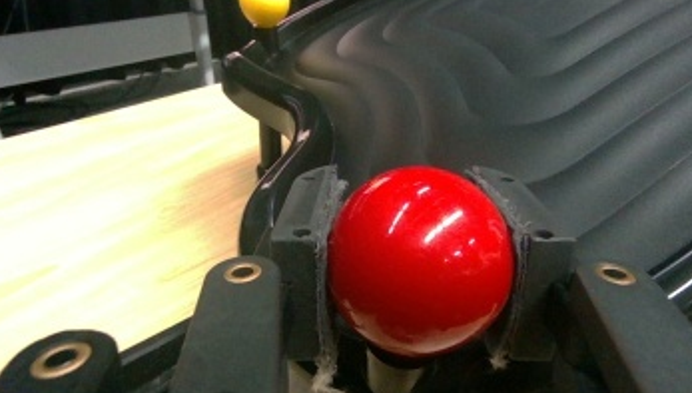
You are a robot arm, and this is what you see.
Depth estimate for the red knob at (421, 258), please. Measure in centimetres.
7.3 centimetres

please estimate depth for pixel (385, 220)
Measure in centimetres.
7.7 centimetres

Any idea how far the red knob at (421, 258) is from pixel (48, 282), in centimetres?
25.6 centimetres

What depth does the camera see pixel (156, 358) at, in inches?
2.6 inches

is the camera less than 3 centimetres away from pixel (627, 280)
No

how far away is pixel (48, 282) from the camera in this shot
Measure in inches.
9.9 inches

